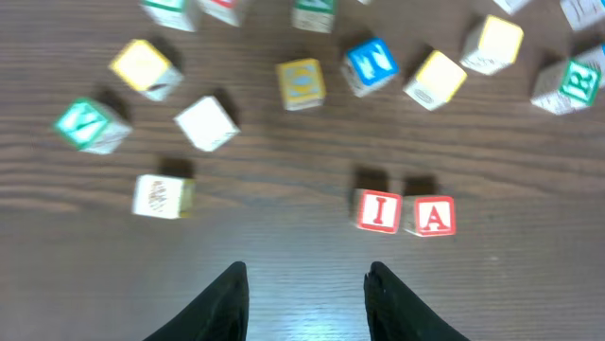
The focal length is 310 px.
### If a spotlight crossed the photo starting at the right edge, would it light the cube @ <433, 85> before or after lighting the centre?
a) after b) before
b

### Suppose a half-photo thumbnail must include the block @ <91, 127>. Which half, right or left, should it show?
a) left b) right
a

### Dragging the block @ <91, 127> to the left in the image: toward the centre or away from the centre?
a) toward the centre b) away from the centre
b

